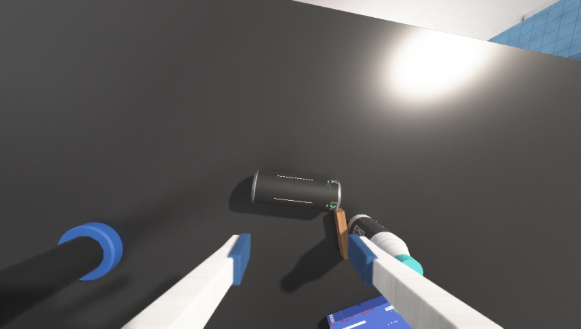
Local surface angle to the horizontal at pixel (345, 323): 1 deg
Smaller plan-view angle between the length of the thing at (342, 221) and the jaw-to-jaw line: 79 deg
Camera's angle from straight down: 4 deg
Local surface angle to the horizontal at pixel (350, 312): 89 deg
